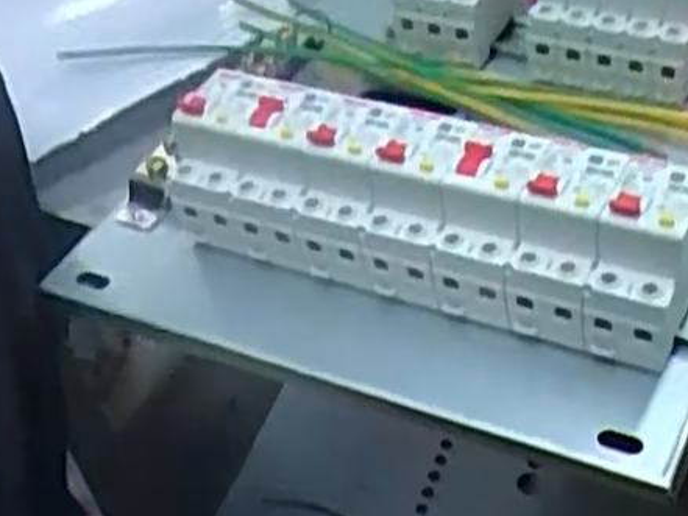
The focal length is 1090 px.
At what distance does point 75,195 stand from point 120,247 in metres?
0.07

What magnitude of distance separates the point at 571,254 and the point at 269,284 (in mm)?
165

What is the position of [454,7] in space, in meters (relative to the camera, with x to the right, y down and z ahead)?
(0.065, -0.145, 0.641)

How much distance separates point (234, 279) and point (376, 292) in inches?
3.33

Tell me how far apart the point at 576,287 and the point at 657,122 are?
0.610ft

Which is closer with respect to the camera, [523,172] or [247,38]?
[523,172]

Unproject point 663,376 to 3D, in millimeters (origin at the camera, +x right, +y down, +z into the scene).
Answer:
(138, 51, 461)

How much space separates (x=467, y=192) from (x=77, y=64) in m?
0.34

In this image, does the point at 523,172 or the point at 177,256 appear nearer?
the point at 523,172

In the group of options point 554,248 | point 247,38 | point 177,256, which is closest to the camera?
point 554,248

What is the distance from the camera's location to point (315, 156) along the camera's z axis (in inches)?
19.67

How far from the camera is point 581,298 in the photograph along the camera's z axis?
455mm

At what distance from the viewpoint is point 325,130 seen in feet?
1.66

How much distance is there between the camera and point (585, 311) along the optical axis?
0.46 m

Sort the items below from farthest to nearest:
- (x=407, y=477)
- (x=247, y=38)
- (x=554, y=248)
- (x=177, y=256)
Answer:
1. (x=247, y=38)
2. (x=177, y=256)
3. (x=407, y=477)
4. (x=554, y=248)

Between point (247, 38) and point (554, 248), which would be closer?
point (554, 248)

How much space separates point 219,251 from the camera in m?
0.55

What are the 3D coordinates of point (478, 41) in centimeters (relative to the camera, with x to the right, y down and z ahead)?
(8.1, -12.9, 65.9)

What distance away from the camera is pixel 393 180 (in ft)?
1.60

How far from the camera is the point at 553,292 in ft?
1.52

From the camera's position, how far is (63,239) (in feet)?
1.91

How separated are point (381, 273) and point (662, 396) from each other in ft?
0.46

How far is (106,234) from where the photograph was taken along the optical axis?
1.908 ft
